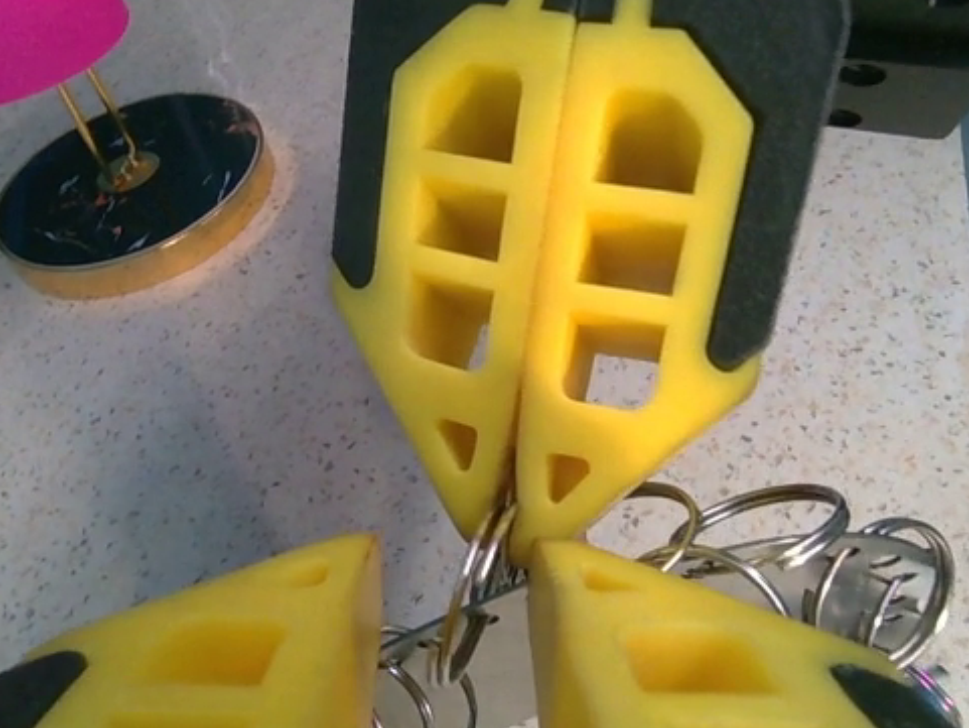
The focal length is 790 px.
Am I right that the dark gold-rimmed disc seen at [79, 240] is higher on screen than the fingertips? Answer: yes
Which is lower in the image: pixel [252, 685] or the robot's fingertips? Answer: pixel [252, 685]
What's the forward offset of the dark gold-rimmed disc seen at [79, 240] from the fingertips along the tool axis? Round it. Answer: 29 cm
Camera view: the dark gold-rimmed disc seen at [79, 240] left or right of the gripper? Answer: left
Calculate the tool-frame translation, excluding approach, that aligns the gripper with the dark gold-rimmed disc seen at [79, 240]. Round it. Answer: 19 cm left; 8 cm down
